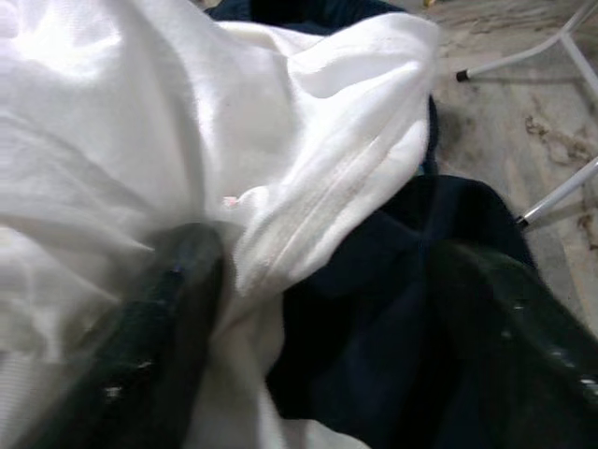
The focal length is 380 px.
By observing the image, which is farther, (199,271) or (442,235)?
(442,235)

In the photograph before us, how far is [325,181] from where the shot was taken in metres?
0.09

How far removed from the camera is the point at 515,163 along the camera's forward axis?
2.880 ft

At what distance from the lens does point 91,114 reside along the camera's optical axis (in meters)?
0.08

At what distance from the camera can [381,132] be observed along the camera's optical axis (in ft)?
0.32

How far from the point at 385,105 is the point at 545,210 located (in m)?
0.81

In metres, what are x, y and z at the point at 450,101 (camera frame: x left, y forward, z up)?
(-0.407, 1.026, 0.333)

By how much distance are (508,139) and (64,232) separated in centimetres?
102.8

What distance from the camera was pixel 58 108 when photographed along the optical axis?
0.08 meters

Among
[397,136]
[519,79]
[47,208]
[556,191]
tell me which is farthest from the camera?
[519,79]

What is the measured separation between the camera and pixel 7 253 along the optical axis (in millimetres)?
69

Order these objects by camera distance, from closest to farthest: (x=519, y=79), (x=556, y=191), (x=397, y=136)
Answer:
(x=397, y=136)
(x=556, y=191)
(x=519, y=79)

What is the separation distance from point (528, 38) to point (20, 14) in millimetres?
1342

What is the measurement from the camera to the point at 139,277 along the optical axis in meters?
0.07

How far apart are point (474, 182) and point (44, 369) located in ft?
0.42

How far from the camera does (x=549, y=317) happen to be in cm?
6.2

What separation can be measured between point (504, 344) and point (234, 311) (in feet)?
0.18

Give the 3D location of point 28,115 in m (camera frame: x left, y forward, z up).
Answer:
(0.058, 0.079, 0.023)

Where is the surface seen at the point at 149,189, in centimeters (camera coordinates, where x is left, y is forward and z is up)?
(3.7, 9.1, 0.8)

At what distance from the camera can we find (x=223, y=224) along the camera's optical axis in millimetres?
95

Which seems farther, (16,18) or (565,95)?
(565,95)

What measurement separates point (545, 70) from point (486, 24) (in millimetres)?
284
